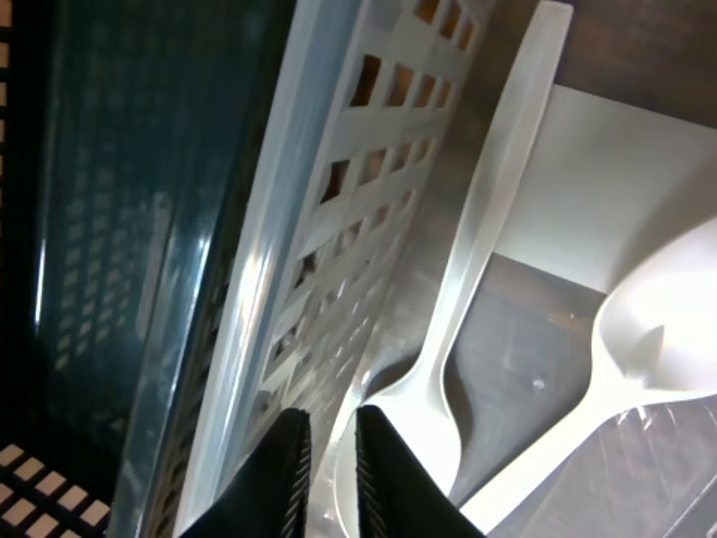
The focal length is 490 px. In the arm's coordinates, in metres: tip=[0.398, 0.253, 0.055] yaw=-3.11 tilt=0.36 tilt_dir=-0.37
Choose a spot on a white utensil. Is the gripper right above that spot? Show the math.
White utensil: pixel (413, 402)
Going straight down, the gripper lands at: (389, 325)
Error right in the picture ≈ 0.008 m
Error up in the picture ≈ -0.025 m
Picture right, in the arm's axes = (cos(yaw), sin(yaw)) = (cos(-3.11), sin(-3.11)) = (-1.000, -0.032)
Picture up, in the arm's axes = (-sin(yaw), cos(yaw)) = (0.032, -1.000)
Move = error right · picture right + error up · picture up = 0.008 · (-1.000, -0.032) + (-0.025) · (0.032, -1.000) = (-0.009, 0.025) m
Goal = tip + move = (0.398, 0.253) + (-0.009, 0.025) = (0.389, 0.278) m
Length of the move = √((-0.009)² + 0.025²) = 0.027 m
Lined up (within 0.02 m)? 0.027 ≥ 0.02, so no
